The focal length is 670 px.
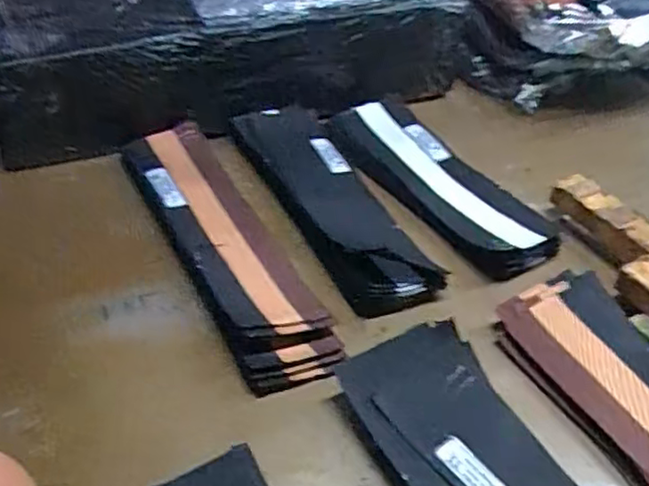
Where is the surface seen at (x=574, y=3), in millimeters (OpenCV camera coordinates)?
(277, -266, 749)

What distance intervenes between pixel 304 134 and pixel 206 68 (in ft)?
0.42

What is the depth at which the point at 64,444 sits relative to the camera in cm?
45.4

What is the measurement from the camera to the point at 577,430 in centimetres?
48.0

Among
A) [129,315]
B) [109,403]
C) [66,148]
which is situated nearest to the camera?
[109,403]

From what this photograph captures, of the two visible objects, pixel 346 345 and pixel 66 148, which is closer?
pixel 346 345

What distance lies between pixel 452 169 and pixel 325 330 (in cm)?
26.3

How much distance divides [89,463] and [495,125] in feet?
2.04

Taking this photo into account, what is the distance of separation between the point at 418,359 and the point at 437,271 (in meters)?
0.11

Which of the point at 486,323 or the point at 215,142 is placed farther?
the point at 215,142

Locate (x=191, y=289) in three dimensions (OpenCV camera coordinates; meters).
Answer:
(-0.111, 0.039, 0.559)

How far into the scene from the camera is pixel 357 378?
0.47m

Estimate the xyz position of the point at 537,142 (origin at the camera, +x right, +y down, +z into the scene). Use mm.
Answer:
(266, -125, 841)

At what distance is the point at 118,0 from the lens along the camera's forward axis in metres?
0.73

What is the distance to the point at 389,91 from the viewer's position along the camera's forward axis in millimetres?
795

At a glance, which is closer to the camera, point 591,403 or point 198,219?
point 591,403

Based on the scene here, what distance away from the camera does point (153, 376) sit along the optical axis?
1.578 ft

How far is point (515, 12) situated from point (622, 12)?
0.12 metres

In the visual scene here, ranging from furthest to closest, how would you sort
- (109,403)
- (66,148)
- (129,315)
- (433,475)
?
(66,148)
(129,315)
(109,403)
(433,475)

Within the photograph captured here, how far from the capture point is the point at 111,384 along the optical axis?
1.568 ft

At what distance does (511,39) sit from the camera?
2.663 feet

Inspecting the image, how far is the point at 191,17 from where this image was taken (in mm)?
693

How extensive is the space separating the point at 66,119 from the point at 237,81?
176 millimetres
